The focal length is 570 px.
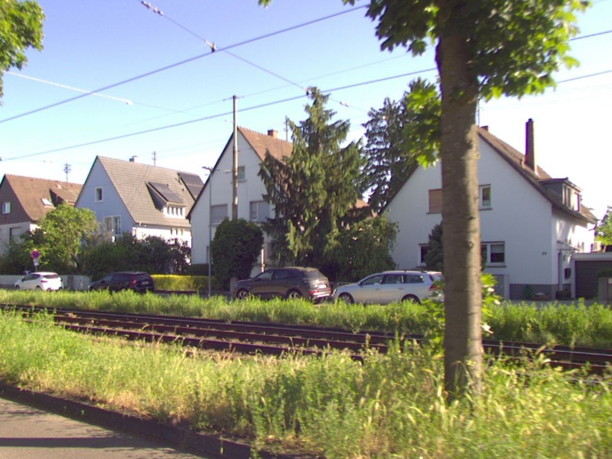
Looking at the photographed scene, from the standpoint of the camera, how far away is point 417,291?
69.9 feet

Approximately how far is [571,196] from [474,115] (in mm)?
30403

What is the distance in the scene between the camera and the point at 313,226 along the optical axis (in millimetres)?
27910

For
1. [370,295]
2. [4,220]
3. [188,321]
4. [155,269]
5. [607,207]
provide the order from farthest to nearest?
[607,207], [4,220], [155,269], [370,295], [188,321]

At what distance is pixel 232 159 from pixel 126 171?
1501 centimetres

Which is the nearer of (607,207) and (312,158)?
(312,158)

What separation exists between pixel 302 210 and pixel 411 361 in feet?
69.3

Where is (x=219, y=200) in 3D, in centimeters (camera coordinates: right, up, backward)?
(-609, 196, -3999)

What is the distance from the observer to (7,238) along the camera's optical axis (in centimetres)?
5590

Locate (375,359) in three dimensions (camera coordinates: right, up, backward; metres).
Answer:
(1.23, -2.28, -10.45)

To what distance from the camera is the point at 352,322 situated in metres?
14.3

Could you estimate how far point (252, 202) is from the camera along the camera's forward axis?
38418 mm

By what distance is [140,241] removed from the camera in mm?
45651

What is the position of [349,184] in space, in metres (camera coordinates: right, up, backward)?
(1.98, 2.05, -28.15)

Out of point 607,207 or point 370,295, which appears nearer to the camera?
point 370,295

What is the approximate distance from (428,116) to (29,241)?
50.8m

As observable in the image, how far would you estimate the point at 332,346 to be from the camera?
11558 mm

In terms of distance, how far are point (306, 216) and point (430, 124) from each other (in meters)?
26.1

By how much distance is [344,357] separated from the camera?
10650mm

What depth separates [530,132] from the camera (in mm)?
34834

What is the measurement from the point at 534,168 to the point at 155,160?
33268 millimetres

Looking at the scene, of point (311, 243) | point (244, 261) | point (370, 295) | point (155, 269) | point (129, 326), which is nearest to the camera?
point (129, 326)

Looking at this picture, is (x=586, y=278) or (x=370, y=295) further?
(x=586, y=278)
